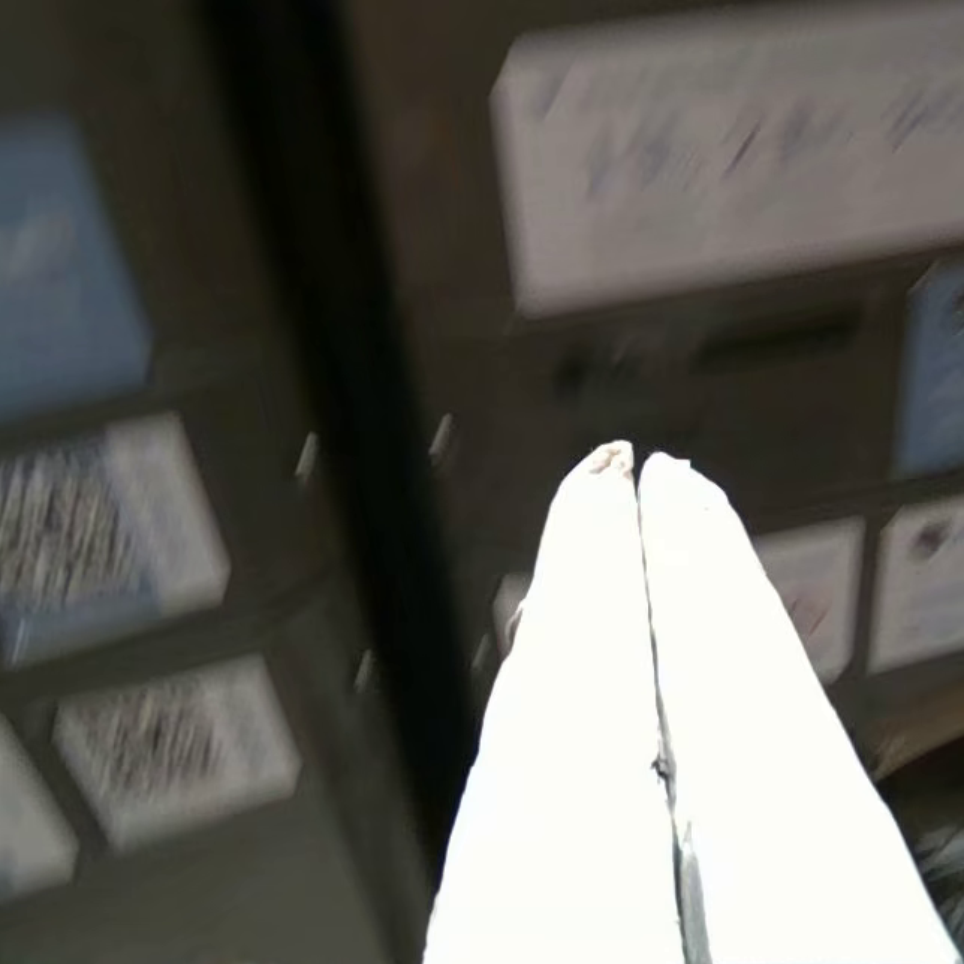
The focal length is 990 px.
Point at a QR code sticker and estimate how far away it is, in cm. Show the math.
Pixel: (175, 746)
Edges: (77, 779), (284, 717)
Apparent size = √((284 − 77)² + (779 − 717)²) = 216 px
Real size ≈ 10.4 cm
Depth = focal length × real size / apparent size = 990 × 10.4 / 216 = 47.7 cm
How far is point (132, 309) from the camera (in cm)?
37.4
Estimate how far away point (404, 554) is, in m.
0.537
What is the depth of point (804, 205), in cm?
40.7
